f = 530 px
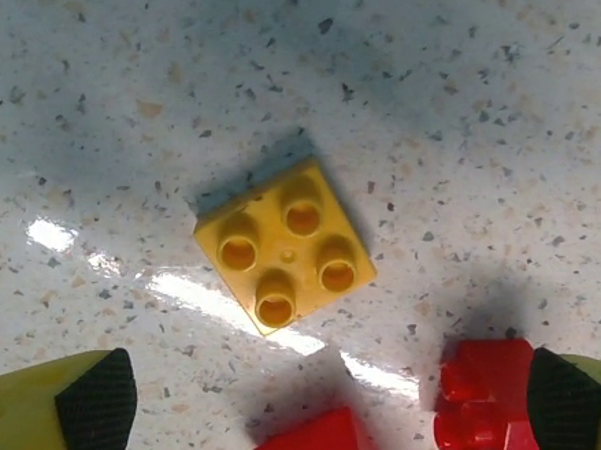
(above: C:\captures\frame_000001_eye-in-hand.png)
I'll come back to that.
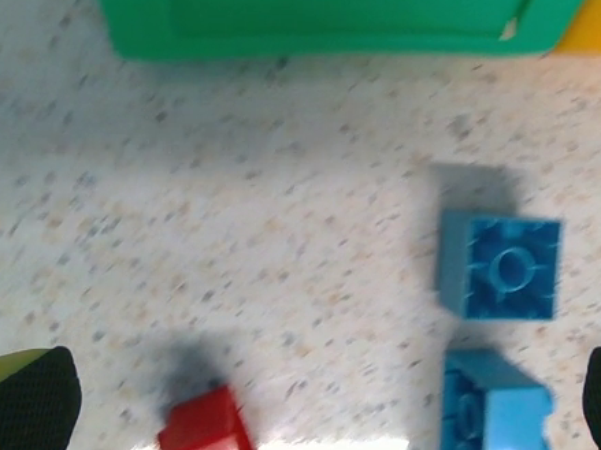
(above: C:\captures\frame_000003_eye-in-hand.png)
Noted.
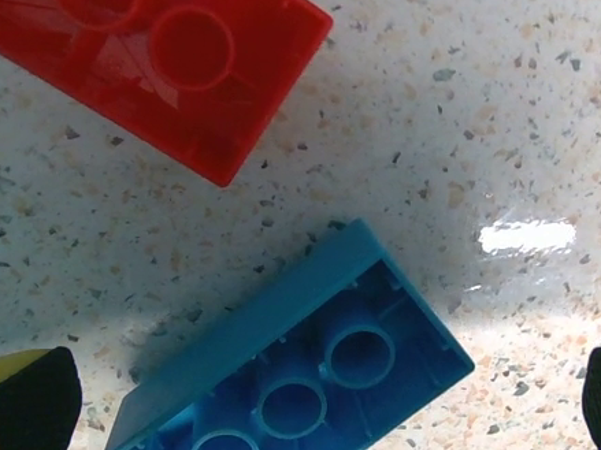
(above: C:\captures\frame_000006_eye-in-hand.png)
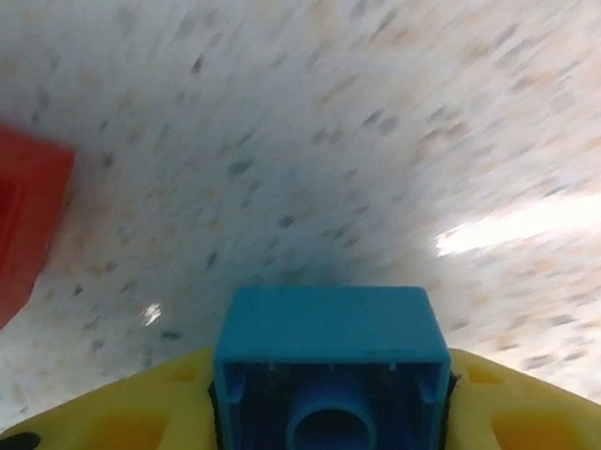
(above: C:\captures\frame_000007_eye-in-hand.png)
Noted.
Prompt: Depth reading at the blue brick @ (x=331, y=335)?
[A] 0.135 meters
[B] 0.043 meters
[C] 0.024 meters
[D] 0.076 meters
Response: [D]

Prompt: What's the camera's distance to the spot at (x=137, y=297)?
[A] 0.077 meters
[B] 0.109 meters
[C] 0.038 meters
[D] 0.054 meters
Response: [B]

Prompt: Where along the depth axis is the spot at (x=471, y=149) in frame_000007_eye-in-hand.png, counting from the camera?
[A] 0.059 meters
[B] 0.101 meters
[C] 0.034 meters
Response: [B]

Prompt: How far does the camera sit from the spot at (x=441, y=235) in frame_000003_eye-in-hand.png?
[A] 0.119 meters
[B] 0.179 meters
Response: [B]

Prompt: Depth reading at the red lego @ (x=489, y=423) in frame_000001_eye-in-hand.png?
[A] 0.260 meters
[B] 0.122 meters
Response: [B]

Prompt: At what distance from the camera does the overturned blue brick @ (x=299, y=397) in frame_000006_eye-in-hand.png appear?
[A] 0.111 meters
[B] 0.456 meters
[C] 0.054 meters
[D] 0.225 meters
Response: [A]

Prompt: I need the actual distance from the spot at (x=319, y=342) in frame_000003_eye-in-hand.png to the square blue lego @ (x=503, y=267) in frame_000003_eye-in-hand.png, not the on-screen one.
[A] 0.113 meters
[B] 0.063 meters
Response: [B]

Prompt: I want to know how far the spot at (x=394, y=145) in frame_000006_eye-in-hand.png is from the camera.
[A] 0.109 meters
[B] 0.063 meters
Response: [A]

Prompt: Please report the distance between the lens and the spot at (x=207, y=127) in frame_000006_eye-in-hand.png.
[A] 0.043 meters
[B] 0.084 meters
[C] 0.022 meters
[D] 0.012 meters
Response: [B]

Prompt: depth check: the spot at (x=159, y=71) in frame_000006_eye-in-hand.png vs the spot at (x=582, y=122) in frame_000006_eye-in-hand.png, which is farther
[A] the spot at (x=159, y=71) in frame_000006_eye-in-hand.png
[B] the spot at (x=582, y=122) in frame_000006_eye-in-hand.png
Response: [B]

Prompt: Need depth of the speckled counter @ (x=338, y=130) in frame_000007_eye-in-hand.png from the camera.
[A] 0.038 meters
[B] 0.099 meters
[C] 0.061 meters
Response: [B]

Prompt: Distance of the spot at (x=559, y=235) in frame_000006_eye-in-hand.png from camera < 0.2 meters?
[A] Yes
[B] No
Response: [A]

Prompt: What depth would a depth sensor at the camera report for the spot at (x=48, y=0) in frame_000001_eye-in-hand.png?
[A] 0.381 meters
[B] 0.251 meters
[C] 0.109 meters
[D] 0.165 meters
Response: [C]

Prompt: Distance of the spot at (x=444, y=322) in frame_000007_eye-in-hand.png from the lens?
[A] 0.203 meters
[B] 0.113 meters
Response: [B]

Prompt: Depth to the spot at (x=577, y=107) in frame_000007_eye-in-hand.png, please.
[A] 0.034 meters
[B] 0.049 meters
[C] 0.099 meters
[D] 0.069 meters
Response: [C]

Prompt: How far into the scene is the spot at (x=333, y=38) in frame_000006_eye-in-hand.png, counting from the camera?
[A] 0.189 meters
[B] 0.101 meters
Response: [B]

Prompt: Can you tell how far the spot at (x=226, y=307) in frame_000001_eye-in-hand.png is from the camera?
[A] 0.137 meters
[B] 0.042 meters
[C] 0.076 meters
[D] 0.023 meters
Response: [A]

